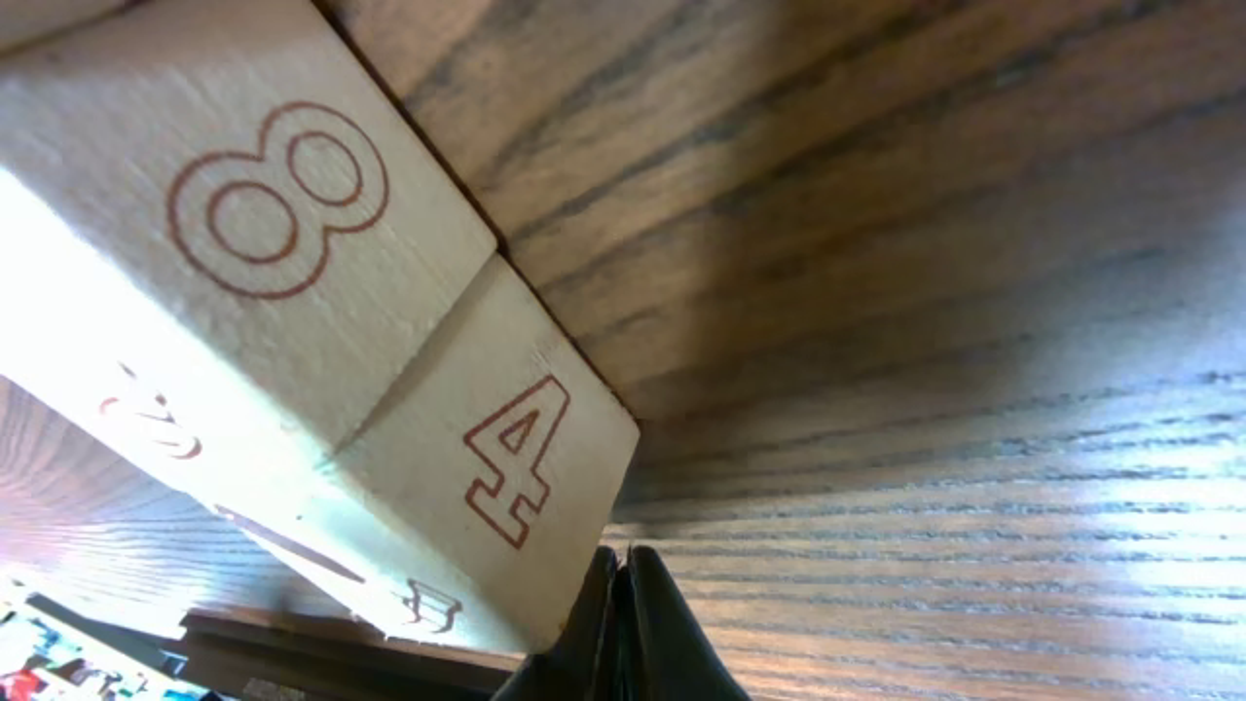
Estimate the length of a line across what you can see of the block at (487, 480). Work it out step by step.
Physical size ≈ 3.7 cm
Endpoints: (346, 603), (601, 383)
Size in pixels = √((601 − 346)² + (603 − 383)²) = 337 px
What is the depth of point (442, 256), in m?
0.06
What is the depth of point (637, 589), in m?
0.08
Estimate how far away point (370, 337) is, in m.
0.05
